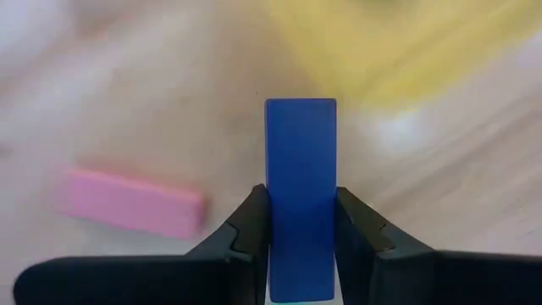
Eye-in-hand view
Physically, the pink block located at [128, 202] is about 88 millimetres in length.
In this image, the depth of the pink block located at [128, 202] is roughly 159 millimetres.
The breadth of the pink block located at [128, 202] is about 31 millimetres.
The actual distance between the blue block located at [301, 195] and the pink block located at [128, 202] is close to 115 millimetres.
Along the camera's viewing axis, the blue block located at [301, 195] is 94 millimetres out.
